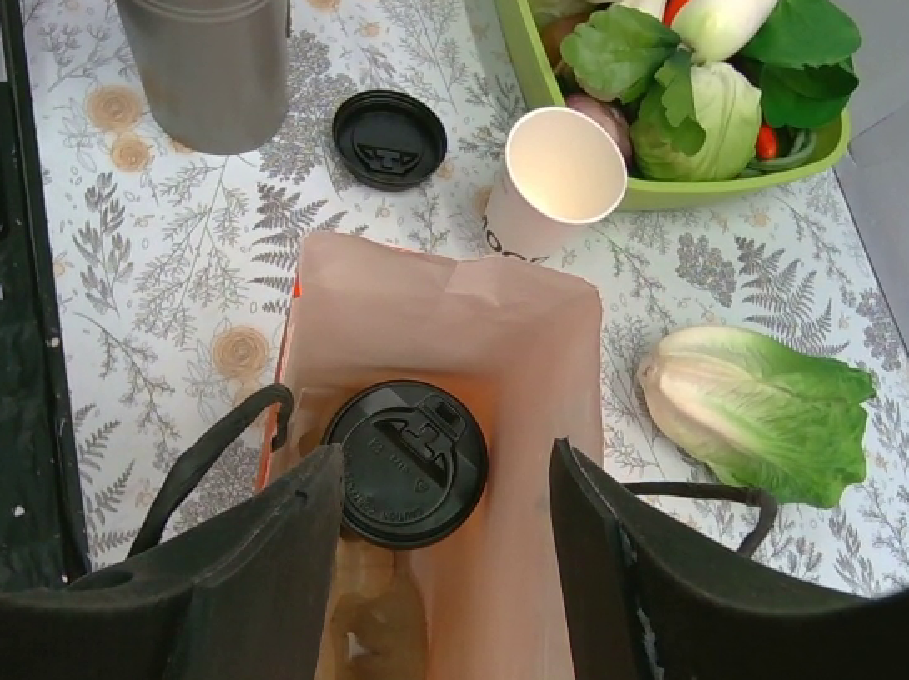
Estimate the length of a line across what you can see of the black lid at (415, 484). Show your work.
True size ≈ 8.5 cm
Endpoints: (389, 382), (430, 541)
Apparent size = sqrt((430 - 389)^2 + (541 - 382)^2) = 164 px
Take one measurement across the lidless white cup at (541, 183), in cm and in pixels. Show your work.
True size ≈ 8.5 cm
Endpoints: (499, 170), (616, 206)
Apparent size = sqrt((616 - 499)^2 + (206 - 170)^2) = 122 px
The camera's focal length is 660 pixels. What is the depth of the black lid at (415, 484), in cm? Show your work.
Distance = focal length * true size / apparent size = 660 * 8.5 / 164 = 34.2 cm
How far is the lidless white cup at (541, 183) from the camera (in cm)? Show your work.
Distance = focal length * true size / apparent size = 660 * 8.5 / 122 = 46.0 cm
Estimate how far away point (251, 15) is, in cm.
38.7
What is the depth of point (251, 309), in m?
0.479
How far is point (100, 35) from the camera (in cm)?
50.5
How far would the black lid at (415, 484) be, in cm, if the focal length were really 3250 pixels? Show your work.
Distance = focal length * true size / apparent size = 3250 * 8.5 / 164 = 168.4 cm
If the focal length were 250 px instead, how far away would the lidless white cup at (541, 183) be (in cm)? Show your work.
Distance = focal length * true size / apparent size = 250 * 8.5 / 122 = 17.4 cm
